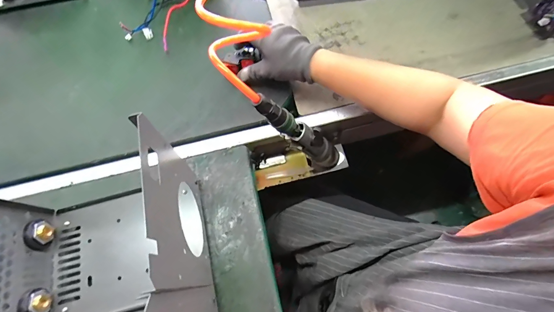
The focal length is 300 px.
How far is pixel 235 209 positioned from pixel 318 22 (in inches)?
14.32

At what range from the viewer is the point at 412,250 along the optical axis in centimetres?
41.8

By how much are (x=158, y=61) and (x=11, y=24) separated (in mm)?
320

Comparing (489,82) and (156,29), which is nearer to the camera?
(489,82)

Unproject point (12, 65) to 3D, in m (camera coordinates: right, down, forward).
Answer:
(-0.484, -0.167, 0.553)

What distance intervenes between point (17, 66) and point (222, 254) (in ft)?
1.703

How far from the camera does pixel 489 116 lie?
28.8 centimetres

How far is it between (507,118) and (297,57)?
0.845 feet

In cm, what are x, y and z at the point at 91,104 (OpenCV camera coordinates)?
(-31.9, -8.8, 51.6)

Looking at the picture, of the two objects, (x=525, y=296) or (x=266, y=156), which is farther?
(x=266, y=156)

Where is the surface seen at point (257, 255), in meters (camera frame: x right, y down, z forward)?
(-0.026, 0.132, 0.397)

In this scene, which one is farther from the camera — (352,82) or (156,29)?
(156,29)

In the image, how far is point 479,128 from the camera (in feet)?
0.952

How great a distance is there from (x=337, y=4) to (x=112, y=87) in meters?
0.430

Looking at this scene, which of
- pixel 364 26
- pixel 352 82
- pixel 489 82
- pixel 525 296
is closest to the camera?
pixel 525 296

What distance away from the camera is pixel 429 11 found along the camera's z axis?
1.735 feet

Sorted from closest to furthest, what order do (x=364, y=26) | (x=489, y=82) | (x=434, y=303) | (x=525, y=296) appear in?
(x=525, y=296) < (x=434, y=303) < (x=489, y=82) < (x=364, y=26)

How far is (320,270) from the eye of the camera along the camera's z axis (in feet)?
1.682

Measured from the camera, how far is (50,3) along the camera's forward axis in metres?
0.593

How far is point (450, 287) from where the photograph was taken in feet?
0.853

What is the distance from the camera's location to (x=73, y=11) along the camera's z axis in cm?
58.5

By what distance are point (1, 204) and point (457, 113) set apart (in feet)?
1.842

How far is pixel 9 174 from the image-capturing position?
46.5 cm
